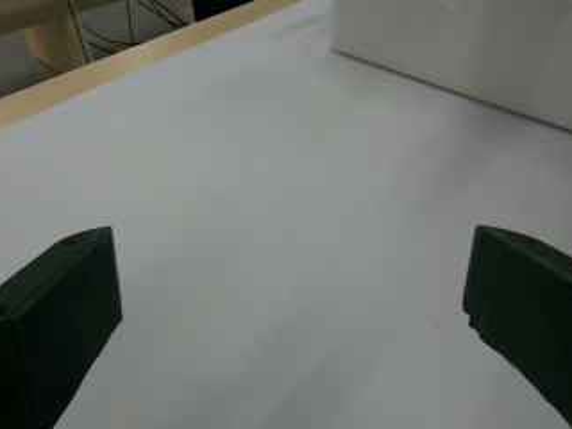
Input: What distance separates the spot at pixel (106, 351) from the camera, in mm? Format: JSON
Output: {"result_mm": 187}
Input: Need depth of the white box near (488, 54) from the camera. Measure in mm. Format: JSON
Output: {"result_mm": 331}
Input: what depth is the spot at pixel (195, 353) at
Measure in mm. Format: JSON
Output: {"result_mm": 191}
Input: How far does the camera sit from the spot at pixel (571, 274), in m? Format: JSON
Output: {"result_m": 0.074}
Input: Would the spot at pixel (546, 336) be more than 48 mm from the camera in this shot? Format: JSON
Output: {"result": true}
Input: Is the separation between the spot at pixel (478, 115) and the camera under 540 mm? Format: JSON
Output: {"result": true}
